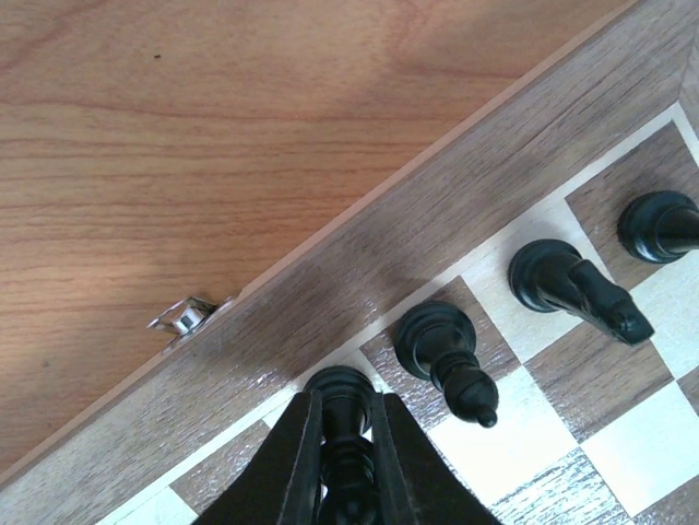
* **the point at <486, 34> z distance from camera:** 0.12 meters.
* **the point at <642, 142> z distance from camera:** 0.10 meters.
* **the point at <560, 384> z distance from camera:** 0.11 meters.
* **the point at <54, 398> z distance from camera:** 0.13 meters.
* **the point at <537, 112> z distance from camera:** 0.10 meters.
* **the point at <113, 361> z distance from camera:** 0.13 meters.
